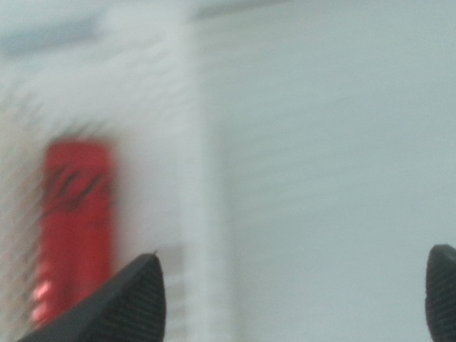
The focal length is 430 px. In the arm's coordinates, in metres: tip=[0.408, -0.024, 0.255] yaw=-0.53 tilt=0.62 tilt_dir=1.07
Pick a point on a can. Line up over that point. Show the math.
Can: at (73, 223)
Spot straight below the gripper: (298, 283)
Offset right in the picture ~ -0.175 m
Offset up in the picture ~ 0.052 m
Picture right, in the arm's axes = (cos(yaw), sin(yaw)) = (cos(-0.53), sin(-0.53)) = (0.863, -0.506)
Picture up, in the arm's axes = (-sin(yaw), cos(yaw)) = (0.506, 0.863)
Move = offset right * picture right + offset up * picture up = -0.175 * (0.863, -0.506) + 0.052 * (0.506, 0.863) = (-0.125, 0.133) m
New position = tip + move = (0.408, -0.024) + (-0.125, 0.133) = (0.283, 0.109) m
Length of the move = sqrt((-0.125)**2 + 0.133**2) = 0.183 m
Lined up to begin with (within 0.02 m)? 0.183 >= 0.02, so no
